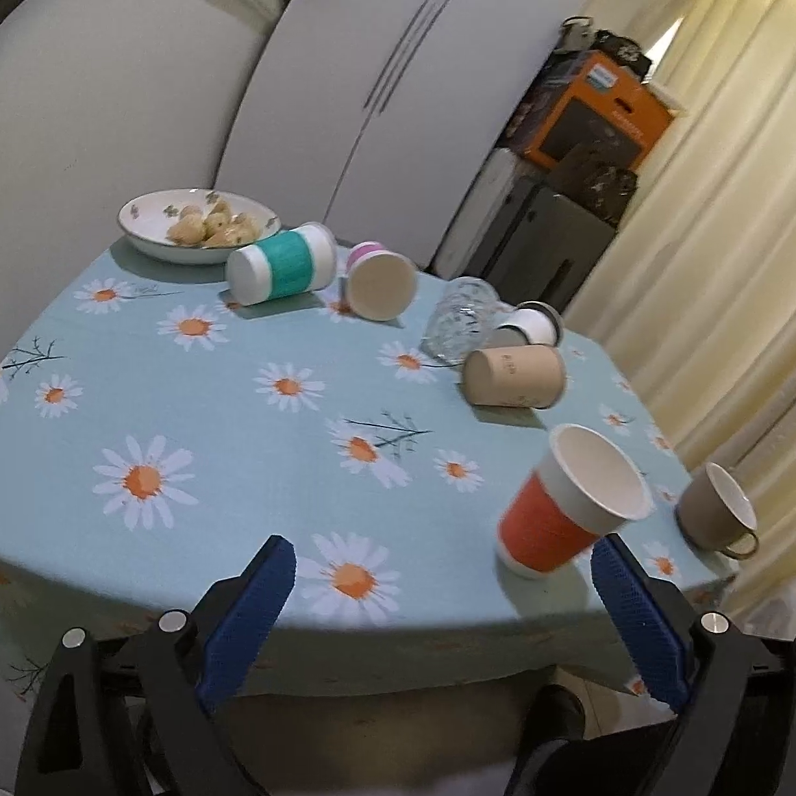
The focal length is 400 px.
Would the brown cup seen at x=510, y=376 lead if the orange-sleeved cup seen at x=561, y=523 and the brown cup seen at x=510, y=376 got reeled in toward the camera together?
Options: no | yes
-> no
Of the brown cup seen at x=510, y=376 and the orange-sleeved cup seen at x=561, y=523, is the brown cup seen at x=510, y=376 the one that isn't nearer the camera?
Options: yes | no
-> yes
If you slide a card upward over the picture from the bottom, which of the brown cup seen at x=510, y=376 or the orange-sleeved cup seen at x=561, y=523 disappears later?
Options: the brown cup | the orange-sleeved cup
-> the brown cup
